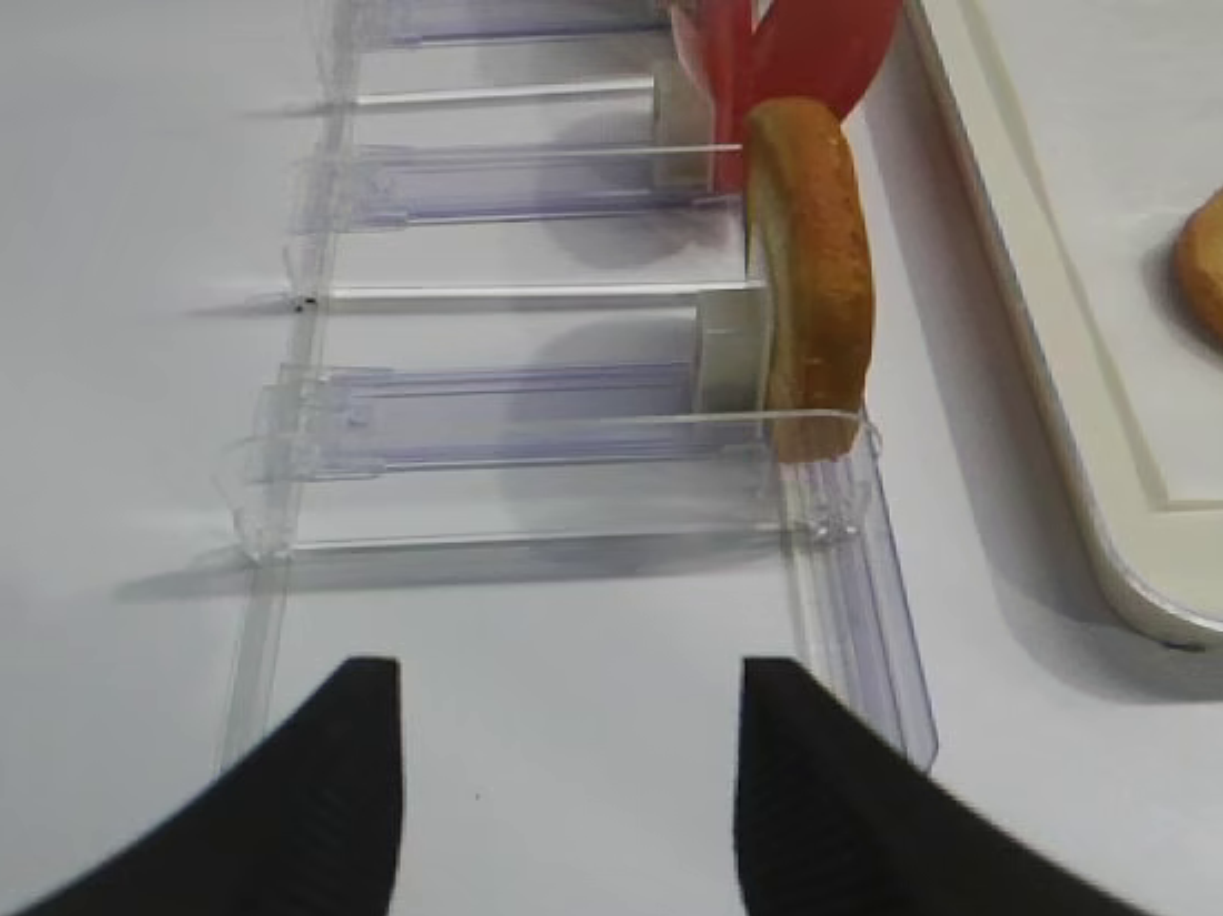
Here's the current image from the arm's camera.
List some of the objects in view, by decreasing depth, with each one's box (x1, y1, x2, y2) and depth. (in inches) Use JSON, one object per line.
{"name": "red plastic object", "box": [674, 0, 903, 145], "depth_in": 14.0}
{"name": "clear acrylic rack", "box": [218, 0, 936, 765], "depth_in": 13.7}

